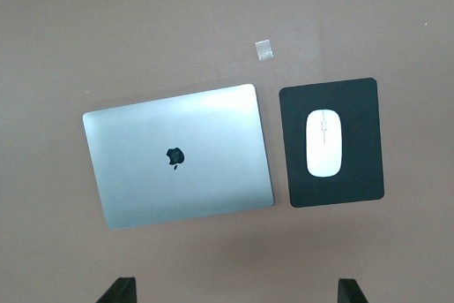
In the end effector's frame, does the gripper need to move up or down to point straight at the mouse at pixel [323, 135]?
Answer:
up
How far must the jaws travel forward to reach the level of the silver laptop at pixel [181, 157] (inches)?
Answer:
16.6 in
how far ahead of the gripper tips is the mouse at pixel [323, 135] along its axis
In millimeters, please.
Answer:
422 mm
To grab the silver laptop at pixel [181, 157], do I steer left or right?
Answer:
left
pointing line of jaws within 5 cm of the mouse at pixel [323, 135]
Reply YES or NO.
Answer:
NO
